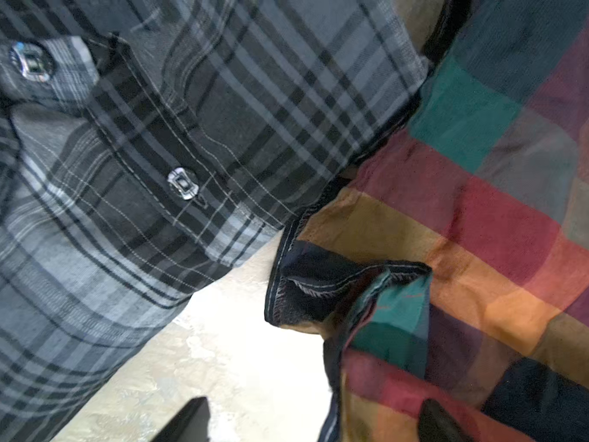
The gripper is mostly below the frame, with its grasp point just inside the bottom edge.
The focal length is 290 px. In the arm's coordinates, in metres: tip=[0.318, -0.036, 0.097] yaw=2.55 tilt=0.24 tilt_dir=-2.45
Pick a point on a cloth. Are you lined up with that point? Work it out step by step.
Cloth: at (66, 250)
Spot straight below the gripper: (302, 337)
Offset right in the picture ≈ -0.097 m
Offset up in the picture ≈ 0.043 m
Picture right, in the arm's axes = (cos(yaw), sin(yaw)) = (cos(2.55), sin(2.55)) = (-0.830, 0.558)
Picture up, in the arm's axes = (-sin(yaw), cos(yaw)) = (-0.558, -0.830)
Move = offset right · picture right + offset up · picture up = -0.097 · (-0.830, 0.558) + 0.043 · (-0.558, -0.830) = (0.057, -0.090) m
New position = tip + move = (0.318, -0.036) + (0.057, -0.090) = (0.375, -0.126) m
Distance to move = √(0.057² + (-0.090)²) = 0.107 m
Lined up (within 0.02 m)? 0.107 ≥ 0.02, so no
